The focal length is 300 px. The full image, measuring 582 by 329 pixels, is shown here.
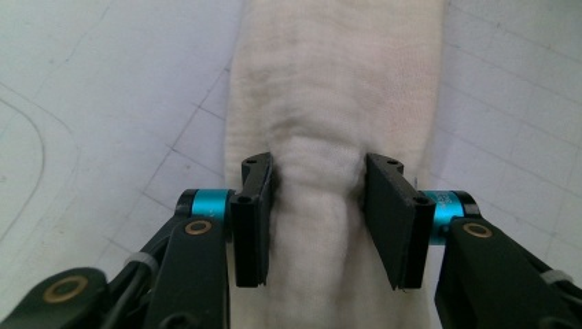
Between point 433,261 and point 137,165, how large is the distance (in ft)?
0.357

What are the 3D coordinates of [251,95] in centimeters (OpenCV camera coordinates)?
(-1.3, -2.3, 9.8)

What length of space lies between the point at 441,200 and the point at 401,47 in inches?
2.22

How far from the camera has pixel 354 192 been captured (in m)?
0.090

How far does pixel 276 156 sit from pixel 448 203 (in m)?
0.048

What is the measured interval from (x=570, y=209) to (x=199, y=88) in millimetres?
155

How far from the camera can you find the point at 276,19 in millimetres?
100

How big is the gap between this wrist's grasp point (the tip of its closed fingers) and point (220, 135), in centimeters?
4.2

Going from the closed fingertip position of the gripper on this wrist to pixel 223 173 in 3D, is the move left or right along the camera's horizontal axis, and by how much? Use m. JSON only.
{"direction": "left", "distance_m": 0.034}

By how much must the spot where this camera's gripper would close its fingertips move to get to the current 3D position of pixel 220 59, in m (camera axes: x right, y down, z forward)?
(-0.039, -0.052, 0.012)

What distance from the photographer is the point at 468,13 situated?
0.448 ft

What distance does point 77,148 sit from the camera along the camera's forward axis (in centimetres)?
11.3

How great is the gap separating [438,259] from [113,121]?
12.8 cm

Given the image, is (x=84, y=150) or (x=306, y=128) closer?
(x=306, y=128)

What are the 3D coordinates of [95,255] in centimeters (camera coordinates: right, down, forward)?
(-6.9, 3.2, 10.4)

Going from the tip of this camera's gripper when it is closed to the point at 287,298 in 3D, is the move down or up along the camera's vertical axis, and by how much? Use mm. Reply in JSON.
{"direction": "down", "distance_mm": 29}

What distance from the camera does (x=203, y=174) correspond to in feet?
0.369

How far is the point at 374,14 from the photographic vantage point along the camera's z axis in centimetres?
10.4

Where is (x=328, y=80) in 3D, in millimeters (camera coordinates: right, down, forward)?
(12, -26, 92)

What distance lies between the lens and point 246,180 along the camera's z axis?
0.256 feet

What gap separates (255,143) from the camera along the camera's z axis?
0.096 m

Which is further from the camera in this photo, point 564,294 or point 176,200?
point 176,200

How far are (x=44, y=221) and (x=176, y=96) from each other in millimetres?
66

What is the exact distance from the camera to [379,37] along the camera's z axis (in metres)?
0.102

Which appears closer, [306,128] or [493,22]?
[306,128]

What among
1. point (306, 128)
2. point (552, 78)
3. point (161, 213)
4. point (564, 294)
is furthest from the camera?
point (552, 78)

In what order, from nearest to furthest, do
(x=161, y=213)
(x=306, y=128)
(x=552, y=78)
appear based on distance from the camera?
(x=306, y=128) < (x=161, y=213) < (x=552, y=78)
